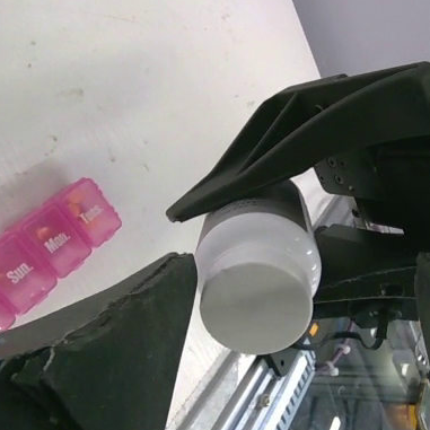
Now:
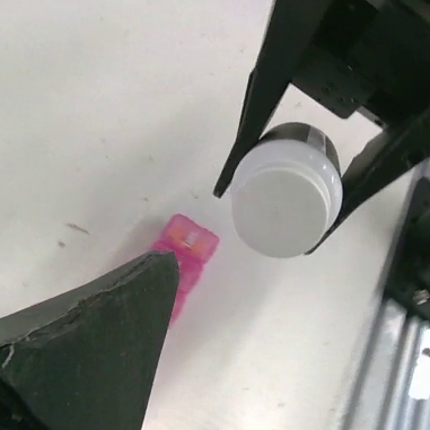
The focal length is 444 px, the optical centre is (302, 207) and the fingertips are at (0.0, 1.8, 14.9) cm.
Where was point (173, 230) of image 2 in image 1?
[74, 194]
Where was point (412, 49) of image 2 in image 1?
out of view
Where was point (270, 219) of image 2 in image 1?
[246, 312]
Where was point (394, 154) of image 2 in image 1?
[376, 277]
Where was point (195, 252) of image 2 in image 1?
[88, 229]
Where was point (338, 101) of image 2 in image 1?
[334, 177]
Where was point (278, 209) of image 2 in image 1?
[261, 307]
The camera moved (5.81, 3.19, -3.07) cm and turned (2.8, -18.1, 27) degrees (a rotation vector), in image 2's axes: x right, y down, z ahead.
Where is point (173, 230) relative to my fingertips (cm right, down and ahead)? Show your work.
Same point in image 1: (74, 194)
Lens distortion: small
Without the rotation = (74, 194) rotated by (-2.8, 18.1, -27) degrees = (247, 280)
Parallax in x = 247 - 173 = 74 px
Pixels from centre = 247 - 302 = -55 px
Depth = (focal length * move right - pixels from centre * move ahead) / parallax = (444 * 5.81 - (-55) * (-3.07)) / 74 = (2579.64 - 168.85) / 74 = 2410.79 / 74 = 32.6 cm
Right of the camera = (x - centre x) * depth / focal length = (173 - 302) * 32.6 / 444 = -9.5 cm
Down from the camera = (y - centre y) * depth / focal length = (230 - 207) * 32.6 / 444 = 1.7 cm
From the fingertips = (right, down, depth) - fingertips = (-9.5, 1.7, 32.6) - (0.0, 1.8, 14.9) = (-9.5, -0.1, 17.7) cm
Is that point where the fingertips would close? no
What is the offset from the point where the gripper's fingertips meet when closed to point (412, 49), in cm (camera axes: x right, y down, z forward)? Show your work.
Same point in image 1: out of view, so can't triangulate
Depth by eye: about 18.1 cm
Right of the camera = (x - centre x) * depth / focal length = (412 - 302) * 18.1 / 444 = 4.5 cm
Down from the camera = (y - centre y) * depth / focal length = (49 - 207) * 18.1 / 444 = -6.4 cm
From the fingertips = (right, down, depth) - fingertips = (4.5, -6.4, 18.1) - (0.0, 1.8, 14.9) = (4.5, -8.2, 3.2) cm
Is that point where the fingertips would close? no
